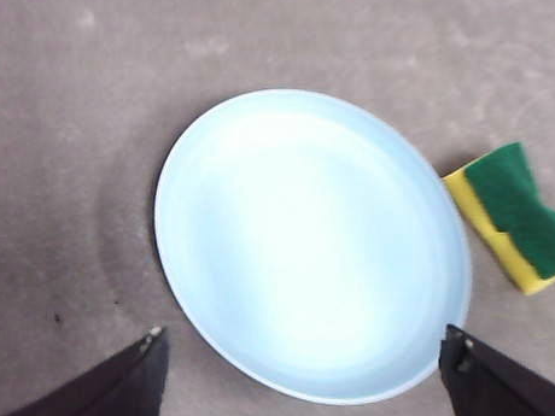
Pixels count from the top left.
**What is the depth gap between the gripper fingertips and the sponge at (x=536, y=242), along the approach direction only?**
0.257 m ahead.

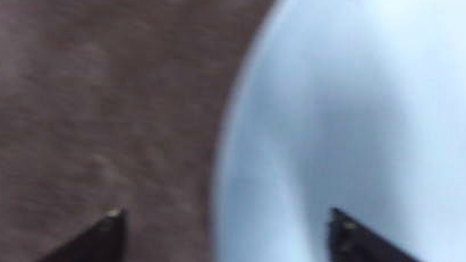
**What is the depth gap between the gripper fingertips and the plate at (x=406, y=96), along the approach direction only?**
0.031 m ahead.

